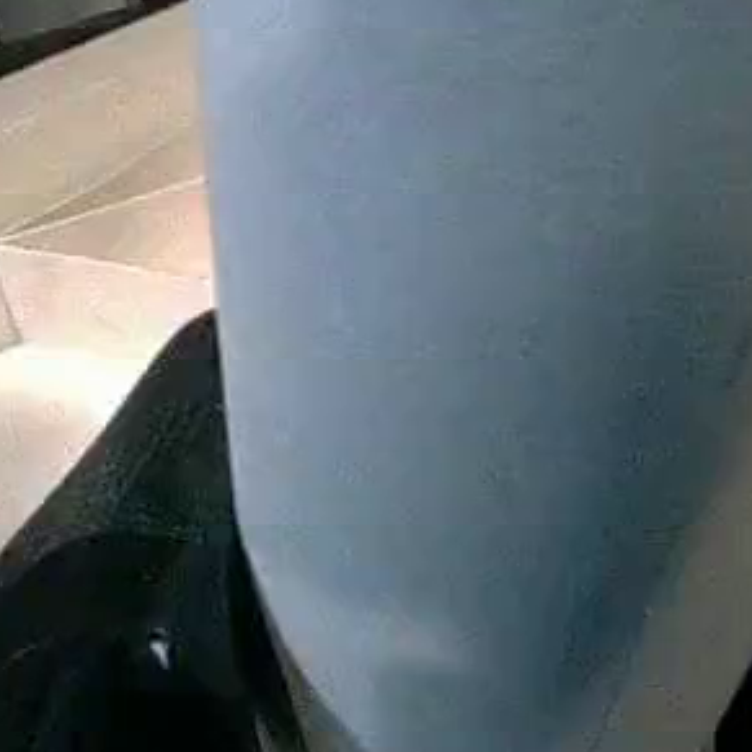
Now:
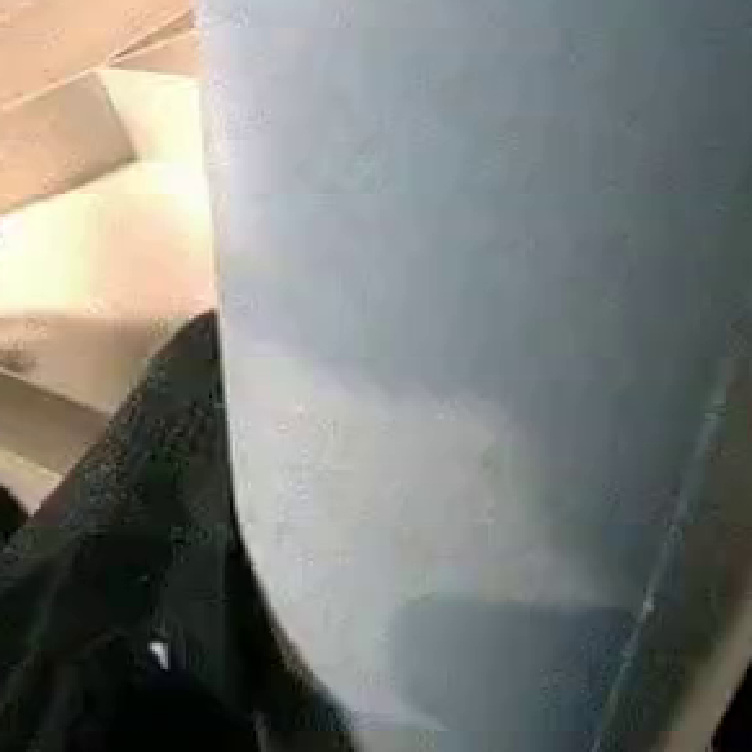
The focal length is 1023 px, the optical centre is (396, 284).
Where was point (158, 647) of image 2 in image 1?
on the gripper
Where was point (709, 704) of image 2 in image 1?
on the gripper
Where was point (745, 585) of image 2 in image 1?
on the gripper
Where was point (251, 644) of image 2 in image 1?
on the gripper
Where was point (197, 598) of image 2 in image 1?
on the gripper
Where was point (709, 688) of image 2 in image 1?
on the gripper
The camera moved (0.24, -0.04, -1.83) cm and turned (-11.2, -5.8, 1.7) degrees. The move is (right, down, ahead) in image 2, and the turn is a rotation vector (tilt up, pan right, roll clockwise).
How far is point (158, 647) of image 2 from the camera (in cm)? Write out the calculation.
Same point in image 1: it moves with the camera, so can't triangulate
Depth by eye ≈ 6.0 cm
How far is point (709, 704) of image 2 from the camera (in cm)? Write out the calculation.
Same point in image 1: it moves with the camera, so can't triangulate
Depth by eye ≈ 6.9 cm
